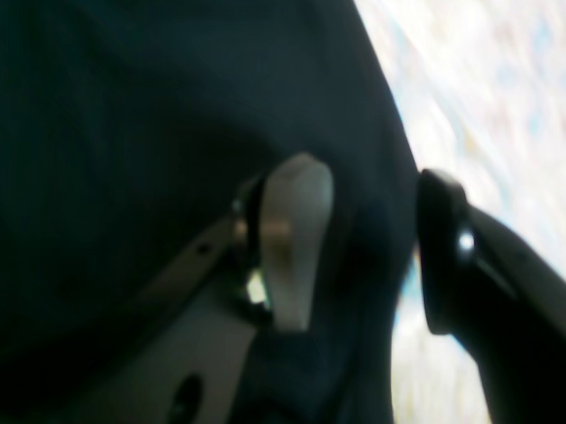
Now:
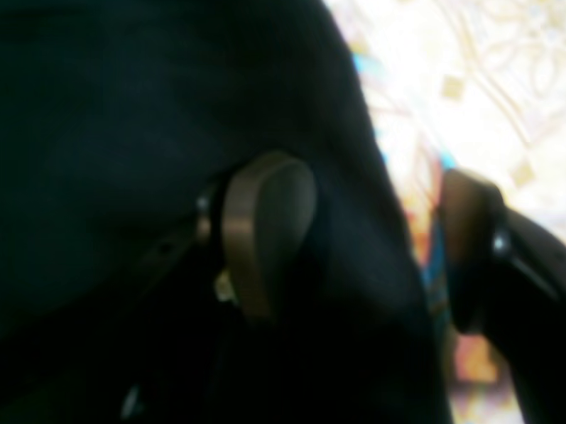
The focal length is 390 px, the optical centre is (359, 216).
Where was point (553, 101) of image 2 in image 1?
[473, 12]
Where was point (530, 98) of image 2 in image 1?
[461, 11]
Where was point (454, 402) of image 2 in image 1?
hidden
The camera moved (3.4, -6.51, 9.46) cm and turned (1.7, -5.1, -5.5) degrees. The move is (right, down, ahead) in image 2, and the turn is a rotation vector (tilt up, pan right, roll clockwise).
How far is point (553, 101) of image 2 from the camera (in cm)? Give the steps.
Same point in image 1: (473, 12)
Lens distortion: small
Without the rotation = (473, 12) rotated by (-1.7, 5.1, 5.5) degrees = (529, 34)
Disparity in y = 34 - 101 = -67 px
Pixels from centre = 34 - 216 = -182 px
Depth = (focal length * move down - pixels from centre * move ahead) / disparity = (390 * (-6.51) - (-182) * 9.46) / (-67) = (-2538.9 - (-1721.72)) / (-67) = -817.18 / (-67) = 12.2 cm
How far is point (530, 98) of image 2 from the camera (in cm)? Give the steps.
Same point in image 1: (461, 11)
Lens distortion: small
Without the rotation = (461, 11) rotated by (-1.7, 5.1, 5.5) degrees = (516, 32)
Disparity in y = 32 - 98 = -66 px
Pixels from centre = 32 - 216 = -184 px
Depth = (focal length * move down - pixels from centre * move ahead) / disparity = (390 * (-6.51) - (-184) * 9.46) / (-66) = (-2538.9 - (-1740.64)) / (-66) = -798.26 / (-66) = 12.1 cm
